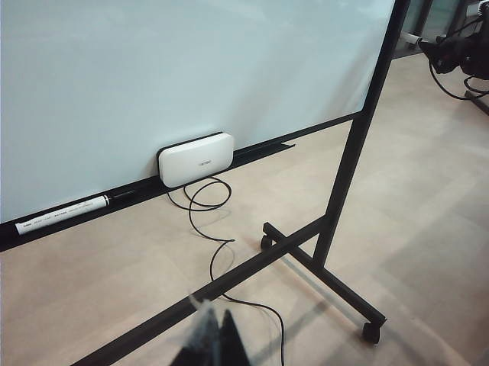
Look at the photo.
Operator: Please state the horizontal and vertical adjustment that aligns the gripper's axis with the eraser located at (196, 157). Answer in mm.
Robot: 77 left / 138 down
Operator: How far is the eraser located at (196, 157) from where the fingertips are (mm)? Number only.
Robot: 440
